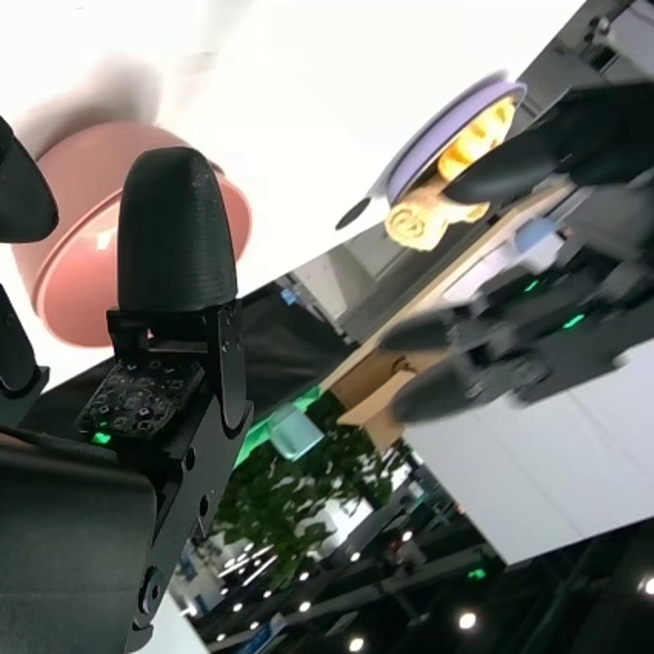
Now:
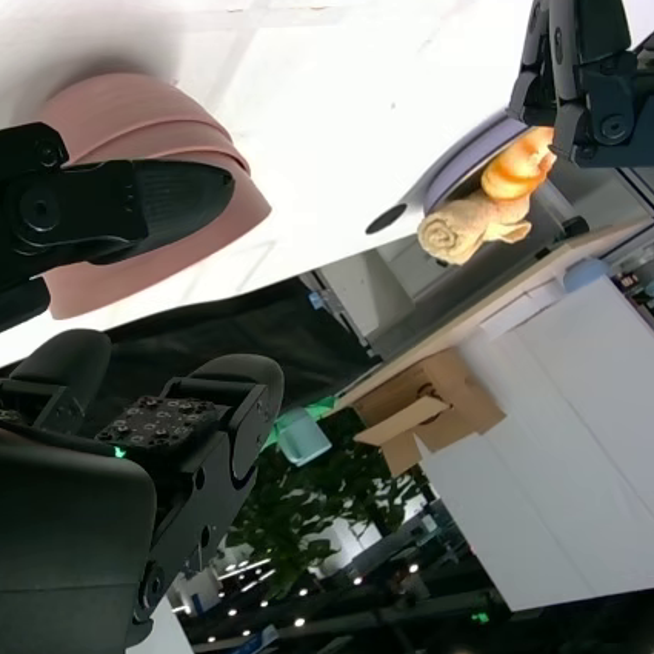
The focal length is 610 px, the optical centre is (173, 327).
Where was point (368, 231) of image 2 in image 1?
[337, 227]
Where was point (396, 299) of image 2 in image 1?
[360, 282]
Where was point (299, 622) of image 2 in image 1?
[304, 606]
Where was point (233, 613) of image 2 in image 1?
[238, 607]
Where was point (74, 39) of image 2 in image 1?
[64, 101]
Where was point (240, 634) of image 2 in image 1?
[249, 628]
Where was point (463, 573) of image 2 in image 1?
[455, 532]
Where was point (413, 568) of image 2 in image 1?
[406, 536]
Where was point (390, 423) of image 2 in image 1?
[369, 402]
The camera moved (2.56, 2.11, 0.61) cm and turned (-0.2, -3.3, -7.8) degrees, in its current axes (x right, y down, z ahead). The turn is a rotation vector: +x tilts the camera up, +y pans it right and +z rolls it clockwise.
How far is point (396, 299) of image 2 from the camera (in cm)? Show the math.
Same point in image 1: (360, 282)
Lens distortion: small
With the camera's turn undone = (360, 282) rotated by (0.2, 3.3, 7.8) degrees = (404, 308)
Disparity in y = 308 - 299 = 9 px, too small to triangulate
Depth by eye: about 202.5 cm
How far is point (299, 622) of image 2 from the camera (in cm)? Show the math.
Same point in image 1: (304, 606)
Lens distortion: small
With the camera's turn undone = (304, 606) rotated by (0.2, 3.3, 7.8) degrees = (301, 625)
Disparity in y = 625 - 622 = 3 px, too small to triangulate
Depth by eye: about 498.4 cm
